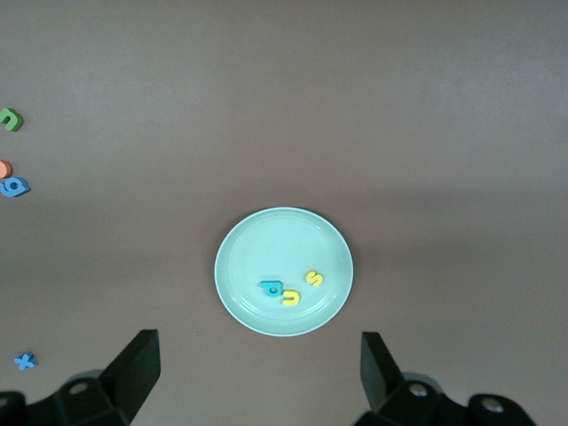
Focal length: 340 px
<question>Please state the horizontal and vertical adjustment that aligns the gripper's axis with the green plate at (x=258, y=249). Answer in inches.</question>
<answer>Go 1.0 inches left and 1.2 inches down.</answer>
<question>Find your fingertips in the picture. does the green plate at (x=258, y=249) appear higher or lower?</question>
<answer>In the picture, the green plate at (x=258, y=249) appears higher than the fingertips.</answer>
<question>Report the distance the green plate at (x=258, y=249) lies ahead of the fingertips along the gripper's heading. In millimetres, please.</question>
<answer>Still 339 millimetres.</answer>
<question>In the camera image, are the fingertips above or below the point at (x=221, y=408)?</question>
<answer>The fingertips appear above the point at (x=221, y=408) in the camera image.</answer>
